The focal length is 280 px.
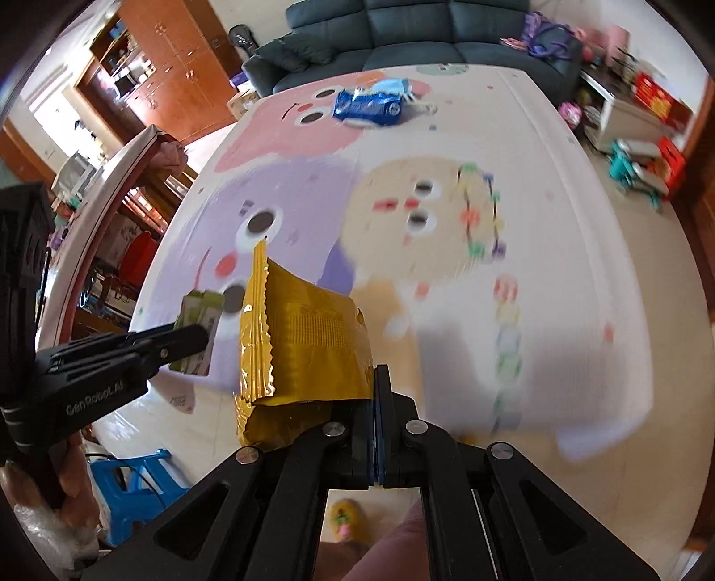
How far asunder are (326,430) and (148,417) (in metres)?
0.269

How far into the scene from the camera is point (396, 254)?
0.656ft

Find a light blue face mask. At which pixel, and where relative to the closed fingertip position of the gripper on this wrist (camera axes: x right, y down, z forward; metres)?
(393, 85), offset (0.036, -0.374, 0.189)

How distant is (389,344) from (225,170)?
347 mm

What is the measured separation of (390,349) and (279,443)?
104 millimetres

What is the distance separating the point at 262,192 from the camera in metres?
0.271

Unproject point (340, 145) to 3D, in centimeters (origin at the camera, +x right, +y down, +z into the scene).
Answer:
(-3.2, -18.8, 28.0)

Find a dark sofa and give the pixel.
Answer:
[424,27]

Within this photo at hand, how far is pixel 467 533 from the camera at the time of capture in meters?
0.039

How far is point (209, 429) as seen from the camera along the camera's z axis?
0.192 m

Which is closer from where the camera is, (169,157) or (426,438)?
(426,438)

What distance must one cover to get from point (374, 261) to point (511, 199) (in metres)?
0.134

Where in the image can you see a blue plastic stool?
[129, 477]

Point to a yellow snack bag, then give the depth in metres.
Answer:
(299, 343), 0.088 metres

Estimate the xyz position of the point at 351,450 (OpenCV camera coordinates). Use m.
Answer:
(-0.005, 0.043, 0.074)

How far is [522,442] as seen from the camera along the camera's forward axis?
0.132 m

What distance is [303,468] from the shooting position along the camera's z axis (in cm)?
6.1

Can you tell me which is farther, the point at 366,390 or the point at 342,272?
the point at 342,272

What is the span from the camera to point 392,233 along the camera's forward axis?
209 millimetres

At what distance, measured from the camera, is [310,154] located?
0.284 m

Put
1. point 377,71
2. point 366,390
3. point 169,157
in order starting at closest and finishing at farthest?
point 366,390
point 377,71
point 169,157
